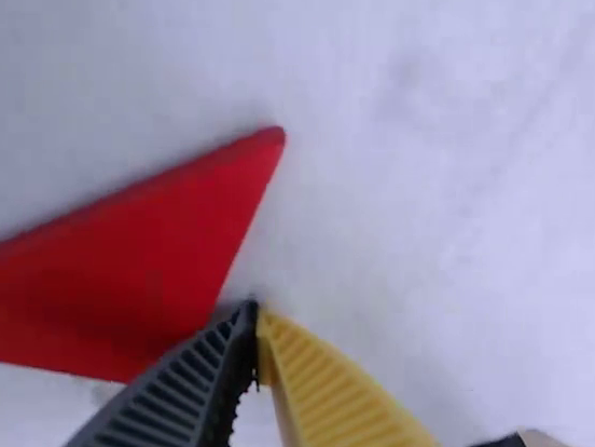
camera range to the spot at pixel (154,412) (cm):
8.8
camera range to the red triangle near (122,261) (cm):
10.3
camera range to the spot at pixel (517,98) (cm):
10.3
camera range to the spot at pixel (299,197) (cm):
10.6
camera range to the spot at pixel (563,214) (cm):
11.9
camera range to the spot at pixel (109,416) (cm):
8.6
